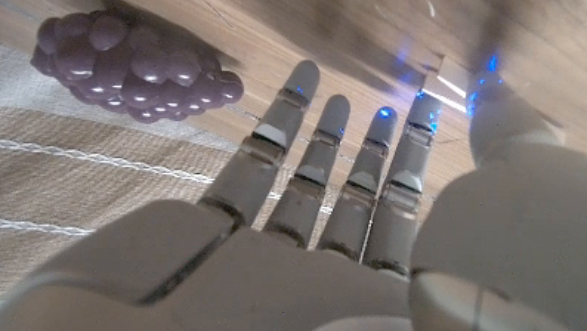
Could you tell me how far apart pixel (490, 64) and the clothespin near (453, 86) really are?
1.6 centimeters or so.
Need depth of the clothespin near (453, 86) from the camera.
It's 13.2 centimeters away.
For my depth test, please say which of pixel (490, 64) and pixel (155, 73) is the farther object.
It's pixel (155, 73).
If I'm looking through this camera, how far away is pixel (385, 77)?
Its depth is about 17.0 centimeters.
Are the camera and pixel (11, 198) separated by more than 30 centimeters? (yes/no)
yes
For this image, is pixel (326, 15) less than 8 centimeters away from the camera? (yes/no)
no
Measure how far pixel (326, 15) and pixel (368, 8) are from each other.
Close to 2.3 centimeters.
